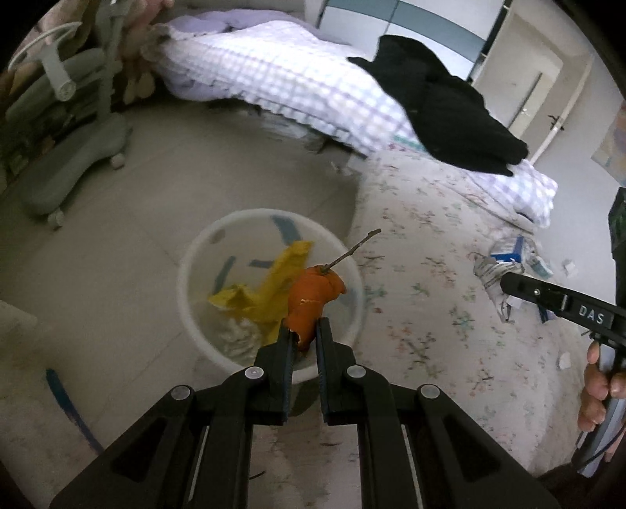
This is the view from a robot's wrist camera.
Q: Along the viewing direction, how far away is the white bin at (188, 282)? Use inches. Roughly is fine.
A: 8 inches
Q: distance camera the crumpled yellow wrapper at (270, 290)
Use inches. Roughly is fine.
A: 10 inches
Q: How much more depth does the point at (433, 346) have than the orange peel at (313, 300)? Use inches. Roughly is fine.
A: 3 inches
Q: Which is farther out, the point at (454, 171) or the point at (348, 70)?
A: the point at (348, 70)
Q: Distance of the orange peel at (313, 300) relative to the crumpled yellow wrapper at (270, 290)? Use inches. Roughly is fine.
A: 6 inches
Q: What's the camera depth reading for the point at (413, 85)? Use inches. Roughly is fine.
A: 16 inches
